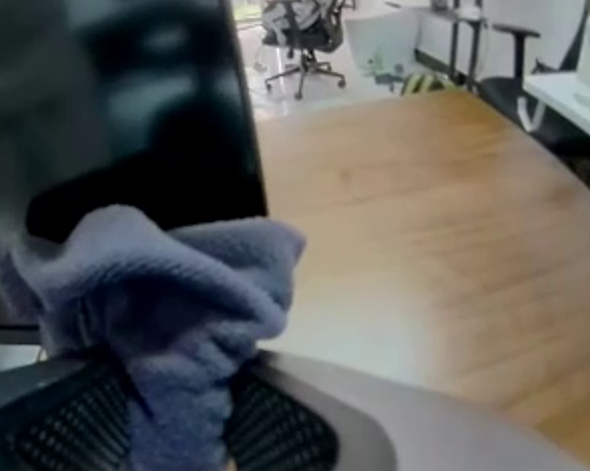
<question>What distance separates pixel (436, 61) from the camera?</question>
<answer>2369 mm.</answer>
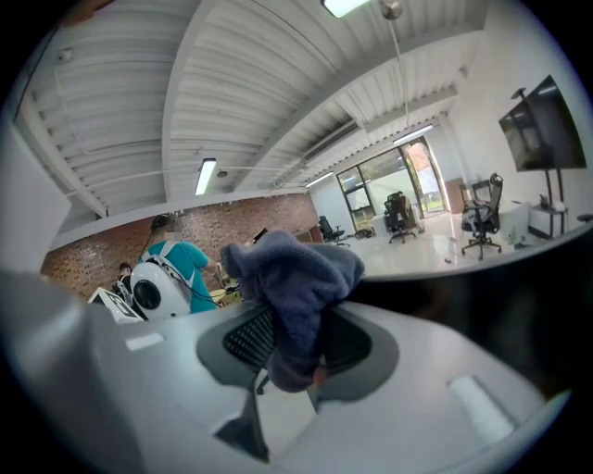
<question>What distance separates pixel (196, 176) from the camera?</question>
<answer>2460 mm.</answer>
